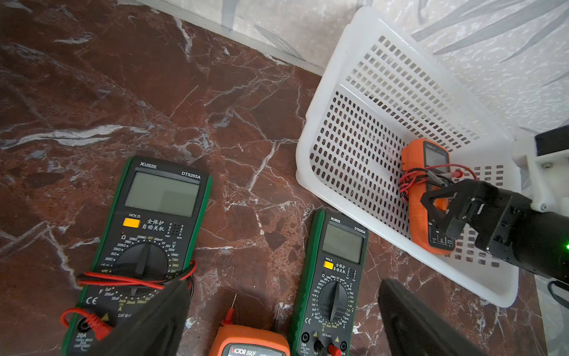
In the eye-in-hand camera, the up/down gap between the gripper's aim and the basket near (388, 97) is 0.046 metres up.
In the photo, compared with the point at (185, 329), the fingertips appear higher.
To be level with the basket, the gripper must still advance 0.313 metres.
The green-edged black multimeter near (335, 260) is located 0.191 metres from the end effector's fingertips.
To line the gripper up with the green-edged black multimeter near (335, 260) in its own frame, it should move 0.069 metres right and 0.125 metres down.
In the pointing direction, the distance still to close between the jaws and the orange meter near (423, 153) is 0.252 metres.
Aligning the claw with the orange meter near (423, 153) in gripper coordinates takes 0.236 metres right and 0.031 metres down.
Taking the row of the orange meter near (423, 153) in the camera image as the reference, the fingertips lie below it.
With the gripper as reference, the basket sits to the right.
